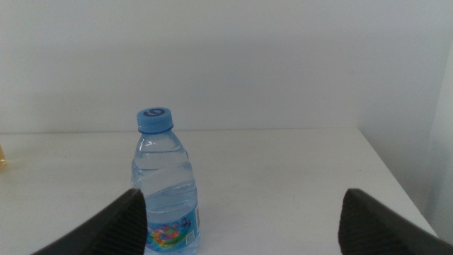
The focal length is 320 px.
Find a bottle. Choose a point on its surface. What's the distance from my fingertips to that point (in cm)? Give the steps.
Where the fingertips would meet: pixel (241, 215), depth ~ 11.9 cm
Bottle: pixel (163, 174), depth ~ 30.7 cm
Ahead = object depth - fingertip depth = 30.7 - 11.9 = 18.8 cm
Right of the fingertips ~ -6.4 cm
Down from the fingertips ~ 1.2 cm
Distance = sqrt(ahead**2 + right**2 + down**2) = sqrt(18.8**2 + (-6.4)**2 + 1.2**2) = 19.9 cm
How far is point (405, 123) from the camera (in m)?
0.64
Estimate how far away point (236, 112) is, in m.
0.65
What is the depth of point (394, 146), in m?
0.67
